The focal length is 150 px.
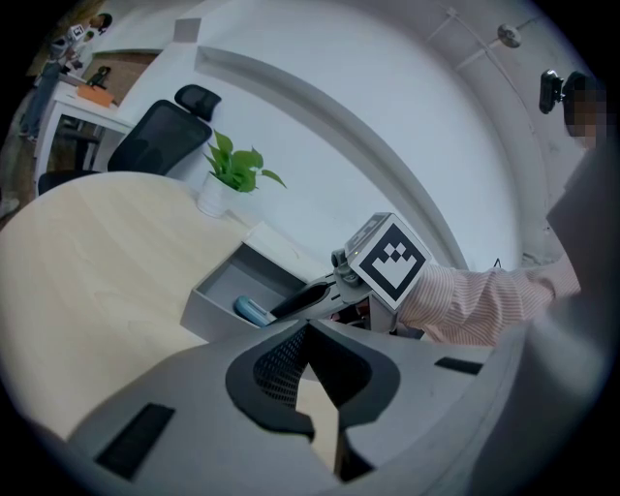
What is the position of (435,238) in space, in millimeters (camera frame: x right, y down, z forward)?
(1023, -59, 964)

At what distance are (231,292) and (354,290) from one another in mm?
167

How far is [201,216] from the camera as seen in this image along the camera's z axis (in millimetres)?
328

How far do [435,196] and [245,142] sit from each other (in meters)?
1.217

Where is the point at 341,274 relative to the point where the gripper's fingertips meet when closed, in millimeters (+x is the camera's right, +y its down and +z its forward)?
(29, -21, 50)

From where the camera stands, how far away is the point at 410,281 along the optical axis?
12.1cm

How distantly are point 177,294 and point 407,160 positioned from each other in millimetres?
1049

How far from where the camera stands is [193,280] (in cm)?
17.2

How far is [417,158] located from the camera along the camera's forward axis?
0.669 meters

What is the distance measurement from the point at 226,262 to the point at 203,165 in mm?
943

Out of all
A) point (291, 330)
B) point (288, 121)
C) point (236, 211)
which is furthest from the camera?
point (288, 121)

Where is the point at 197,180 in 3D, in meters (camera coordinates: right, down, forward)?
(-0.703, -0.414, 0.747)

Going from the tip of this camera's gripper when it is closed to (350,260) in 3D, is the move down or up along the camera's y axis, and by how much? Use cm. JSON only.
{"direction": "up", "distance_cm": 4.1}

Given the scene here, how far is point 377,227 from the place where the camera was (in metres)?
0.125

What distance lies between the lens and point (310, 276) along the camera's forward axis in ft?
0.912

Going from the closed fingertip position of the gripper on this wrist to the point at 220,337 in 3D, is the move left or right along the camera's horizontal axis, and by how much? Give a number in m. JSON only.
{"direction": "left", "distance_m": 0.095}

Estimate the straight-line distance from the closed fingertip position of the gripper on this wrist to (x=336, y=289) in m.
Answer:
0.058

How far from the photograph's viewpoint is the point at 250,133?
2.357 ft

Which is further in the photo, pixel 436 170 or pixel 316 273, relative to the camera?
pixel 436 170

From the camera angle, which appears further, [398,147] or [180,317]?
[398,147]

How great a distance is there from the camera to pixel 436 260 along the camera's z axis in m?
1.011

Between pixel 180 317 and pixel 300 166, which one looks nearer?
pixel 180 317

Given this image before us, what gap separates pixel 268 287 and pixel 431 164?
110.9 centimetres

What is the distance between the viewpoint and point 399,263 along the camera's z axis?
0.122 metres

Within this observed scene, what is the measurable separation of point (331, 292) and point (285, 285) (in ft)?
0.410

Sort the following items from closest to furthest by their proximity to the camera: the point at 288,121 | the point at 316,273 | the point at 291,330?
the point at 291,330, the point at 316,273, the point at 288,121

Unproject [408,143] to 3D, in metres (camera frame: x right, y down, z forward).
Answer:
(0.577, -0.594, 0.647)
